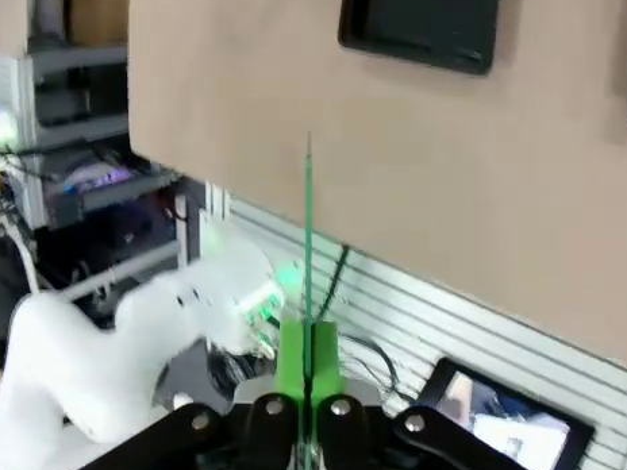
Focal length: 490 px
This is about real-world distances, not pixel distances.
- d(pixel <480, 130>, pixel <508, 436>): 397 millimeters
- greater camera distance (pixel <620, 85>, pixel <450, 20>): pixel <450, 20>
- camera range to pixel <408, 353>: 678 millimeters
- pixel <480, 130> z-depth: 382 millimeters
